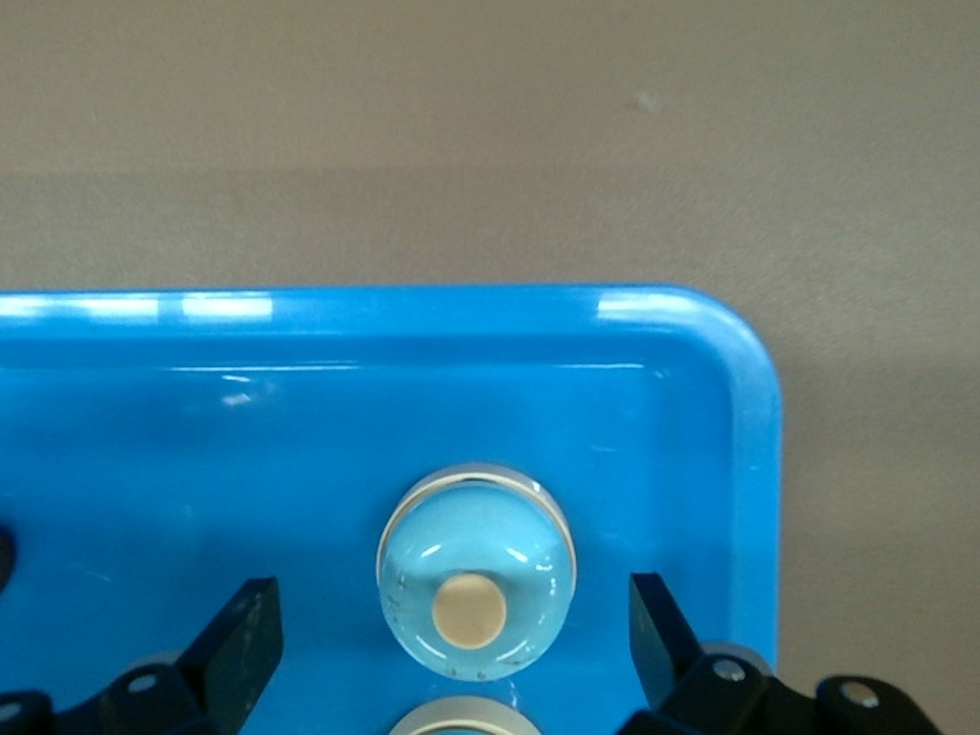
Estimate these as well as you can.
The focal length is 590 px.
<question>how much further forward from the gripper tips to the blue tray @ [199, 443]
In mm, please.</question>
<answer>Approx. 41 mm.</answer>
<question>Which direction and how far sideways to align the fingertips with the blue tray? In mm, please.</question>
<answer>Approximately 89 mm left.</answer>
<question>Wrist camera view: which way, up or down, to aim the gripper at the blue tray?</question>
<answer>Move the hand up.</answer>
